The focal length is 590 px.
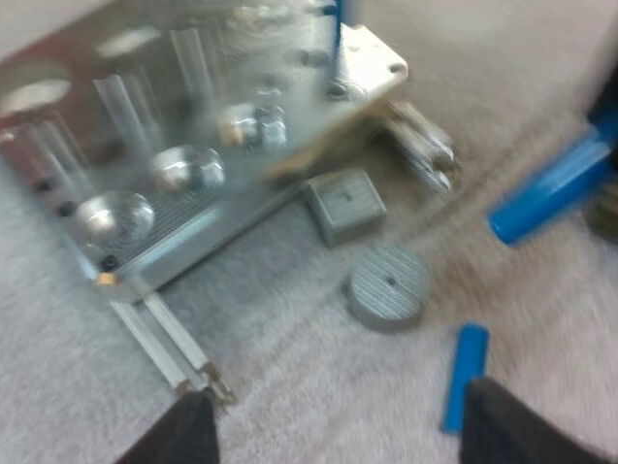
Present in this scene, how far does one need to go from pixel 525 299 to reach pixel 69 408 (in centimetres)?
28.9

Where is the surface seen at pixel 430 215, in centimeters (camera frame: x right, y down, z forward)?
(8.4, -1.2, 41.0)

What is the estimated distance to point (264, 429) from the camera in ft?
1.127

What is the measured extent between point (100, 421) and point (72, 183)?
0.460ft

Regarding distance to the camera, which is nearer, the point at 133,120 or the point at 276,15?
the point at 133,120

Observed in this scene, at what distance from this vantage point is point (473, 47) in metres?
0.480

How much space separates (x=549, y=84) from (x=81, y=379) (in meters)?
0.396

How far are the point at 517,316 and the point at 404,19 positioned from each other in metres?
0.264

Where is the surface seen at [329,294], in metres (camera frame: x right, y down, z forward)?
(0.013, 0.041, 0.383)

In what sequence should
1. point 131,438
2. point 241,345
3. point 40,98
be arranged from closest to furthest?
point 131,438 < point 241,345 < point 40,98

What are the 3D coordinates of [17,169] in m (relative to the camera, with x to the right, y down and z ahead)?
(-0.174, -0.037, 0.360)

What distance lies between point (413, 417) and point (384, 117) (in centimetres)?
20.0

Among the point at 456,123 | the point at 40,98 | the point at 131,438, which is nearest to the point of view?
the point at 131,438

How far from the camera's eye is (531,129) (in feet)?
1.452

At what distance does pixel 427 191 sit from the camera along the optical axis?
41.8 cm

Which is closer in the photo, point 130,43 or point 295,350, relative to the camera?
point 295,350

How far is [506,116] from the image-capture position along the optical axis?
44.9 cm

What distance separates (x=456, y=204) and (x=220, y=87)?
179mm

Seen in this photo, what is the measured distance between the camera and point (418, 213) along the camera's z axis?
1.347ft

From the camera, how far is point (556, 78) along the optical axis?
464 mm

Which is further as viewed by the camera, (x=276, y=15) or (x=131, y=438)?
(x=276, y=15)

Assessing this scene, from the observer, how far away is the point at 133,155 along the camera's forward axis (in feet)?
1.195

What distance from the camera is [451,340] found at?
36.8cm
